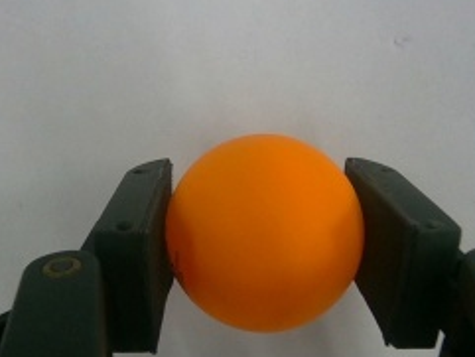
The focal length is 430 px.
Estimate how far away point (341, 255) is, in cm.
8.1
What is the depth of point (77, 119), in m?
0.119
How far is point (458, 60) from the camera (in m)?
0.120
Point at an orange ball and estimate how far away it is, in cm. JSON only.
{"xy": [265, 227], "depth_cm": 7.7}
